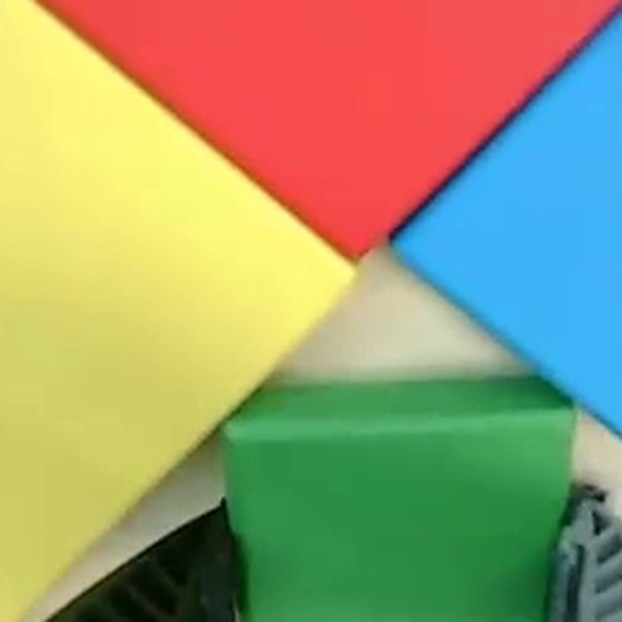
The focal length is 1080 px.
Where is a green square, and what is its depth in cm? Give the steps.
Position in the image: (395, 507)
Edges: (235, 532), (559, 520)
Span in the image = sqrt((559 - 235)^2 + (532 - 520)^2) = 324 px
Actual span: about 3.3 cm
Depth = focal length * actual span / span in the image = 1080 * 3.3 / 324 = 11.0 cm
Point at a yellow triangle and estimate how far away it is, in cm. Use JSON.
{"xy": [63, 286], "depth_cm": 9.6}
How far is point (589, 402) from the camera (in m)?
0.103
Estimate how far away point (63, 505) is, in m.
0.108
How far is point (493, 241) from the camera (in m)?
0.094
